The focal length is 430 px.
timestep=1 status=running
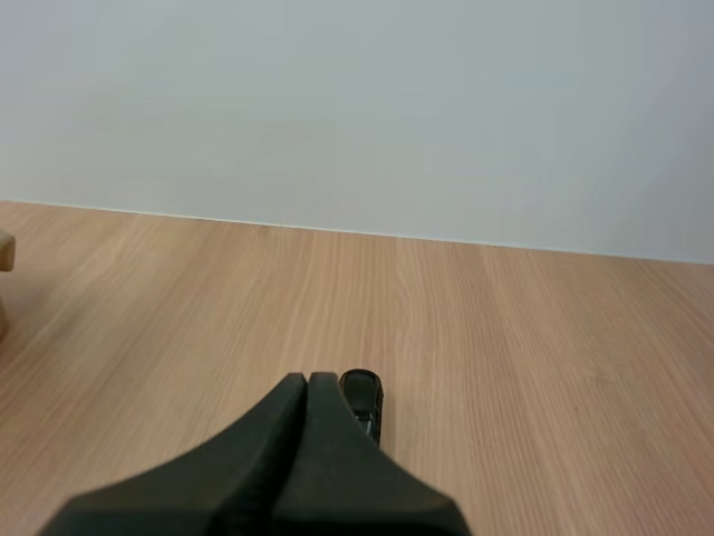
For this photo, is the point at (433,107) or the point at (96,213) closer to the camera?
The point at (433,107)

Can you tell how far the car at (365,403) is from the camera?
245 mm

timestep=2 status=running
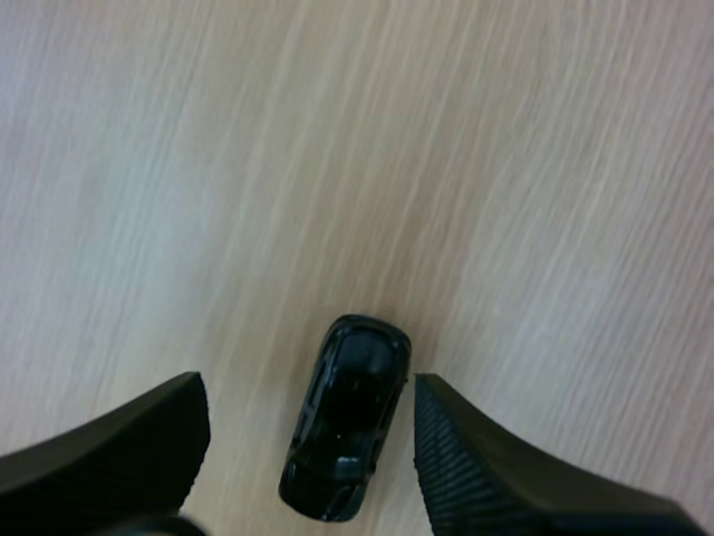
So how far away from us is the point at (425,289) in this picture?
146 mm

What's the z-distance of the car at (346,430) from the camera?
129 mm

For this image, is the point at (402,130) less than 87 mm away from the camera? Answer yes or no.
No

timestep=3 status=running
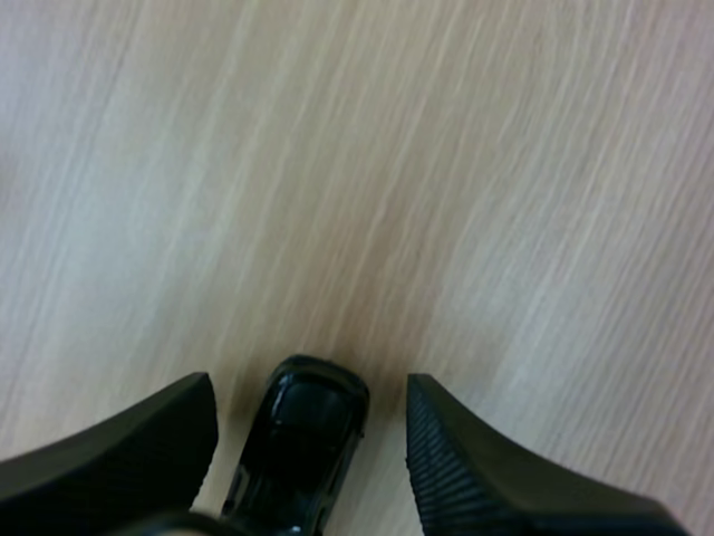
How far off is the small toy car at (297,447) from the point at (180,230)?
69 mm

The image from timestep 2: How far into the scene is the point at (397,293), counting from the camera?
147 mm

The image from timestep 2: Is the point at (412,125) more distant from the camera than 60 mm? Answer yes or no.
Yes

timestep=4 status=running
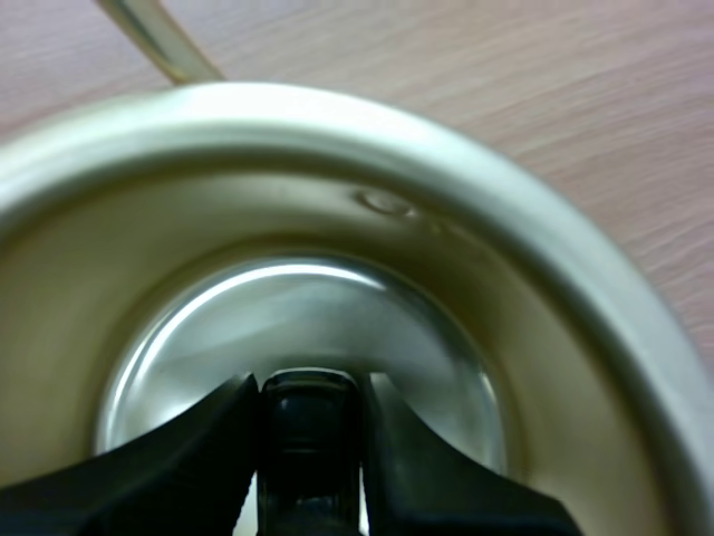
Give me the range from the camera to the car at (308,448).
105 mm

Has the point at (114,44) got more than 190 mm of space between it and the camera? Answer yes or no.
No

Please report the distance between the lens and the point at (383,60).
138 mm

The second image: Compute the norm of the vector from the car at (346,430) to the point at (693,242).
128 mm

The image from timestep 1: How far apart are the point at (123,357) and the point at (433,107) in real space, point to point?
303 mm

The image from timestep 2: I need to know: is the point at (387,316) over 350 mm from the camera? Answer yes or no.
No

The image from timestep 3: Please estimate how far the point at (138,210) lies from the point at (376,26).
85 mm

